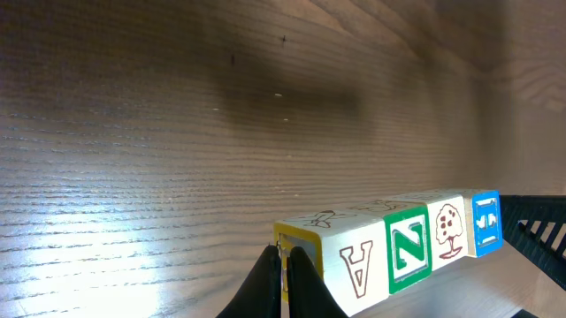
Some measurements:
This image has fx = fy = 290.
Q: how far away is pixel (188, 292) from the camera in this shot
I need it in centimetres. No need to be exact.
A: Approximately 19 cm.
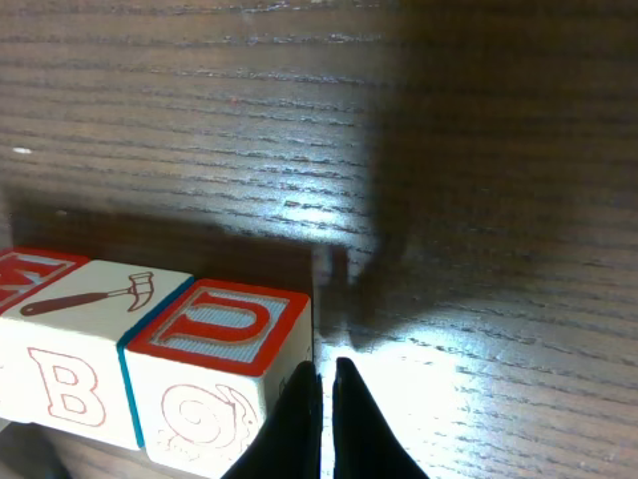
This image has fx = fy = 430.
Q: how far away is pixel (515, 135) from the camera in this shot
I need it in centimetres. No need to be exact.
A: Approximately 8 cm.
